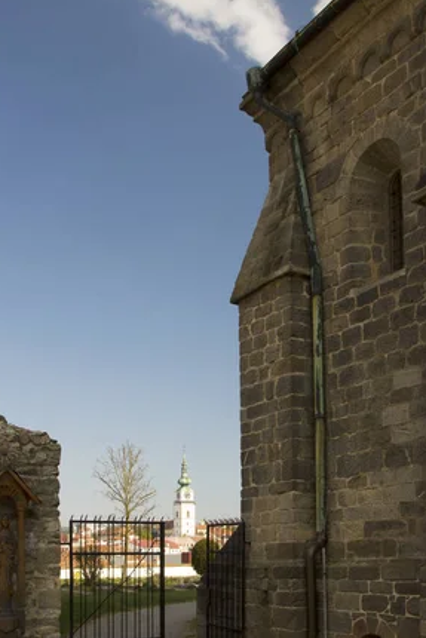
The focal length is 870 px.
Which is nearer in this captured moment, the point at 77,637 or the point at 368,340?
the point at 368,340

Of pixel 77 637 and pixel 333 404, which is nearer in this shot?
pixel 333 404

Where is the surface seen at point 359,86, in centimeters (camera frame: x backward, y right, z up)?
(-1054, 177, 279)

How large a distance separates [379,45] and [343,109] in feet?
3.05

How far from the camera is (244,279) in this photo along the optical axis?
39.0 feet

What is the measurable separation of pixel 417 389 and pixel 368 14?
14.7 ft

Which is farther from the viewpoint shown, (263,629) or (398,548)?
(263,629)

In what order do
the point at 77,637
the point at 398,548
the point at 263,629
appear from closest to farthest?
the point at 398,548
the point at 263,629
the point at 77,637

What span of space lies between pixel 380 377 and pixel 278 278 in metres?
2.15

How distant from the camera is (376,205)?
10.6 m

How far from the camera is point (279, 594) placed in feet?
34.3

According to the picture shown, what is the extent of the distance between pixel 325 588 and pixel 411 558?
1.67 metres

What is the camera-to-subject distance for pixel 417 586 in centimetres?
863

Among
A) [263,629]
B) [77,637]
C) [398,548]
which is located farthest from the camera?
[77,637]

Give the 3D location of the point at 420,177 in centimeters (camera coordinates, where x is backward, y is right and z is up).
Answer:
(-903, 216, 147)

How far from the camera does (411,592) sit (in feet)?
28.7

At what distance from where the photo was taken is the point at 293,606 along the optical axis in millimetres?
10223

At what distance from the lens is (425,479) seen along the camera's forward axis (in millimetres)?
8721

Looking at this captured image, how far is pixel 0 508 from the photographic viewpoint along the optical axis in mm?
9525

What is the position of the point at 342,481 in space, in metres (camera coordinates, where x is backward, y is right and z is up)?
(-10.11, 1.52, -1.91)

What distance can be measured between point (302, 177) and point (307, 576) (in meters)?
5.08

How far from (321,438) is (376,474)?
1095 millimetres

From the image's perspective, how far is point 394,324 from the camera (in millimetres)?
9480
